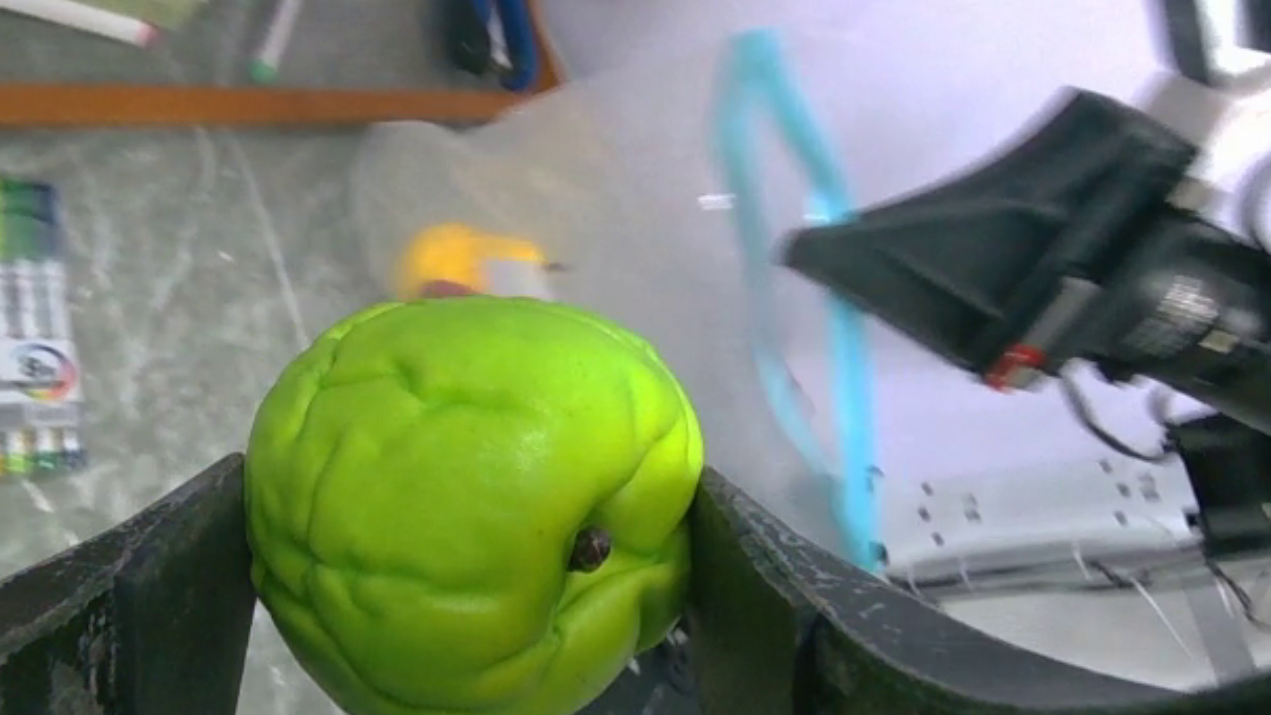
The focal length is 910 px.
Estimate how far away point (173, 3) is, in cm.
48.2
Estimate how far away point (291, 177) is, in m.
0.561
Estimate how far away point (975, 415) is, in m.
0.854
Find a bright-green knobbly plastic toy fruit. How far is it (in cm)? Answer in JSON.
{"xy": [474, 461], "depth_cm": 10.7}
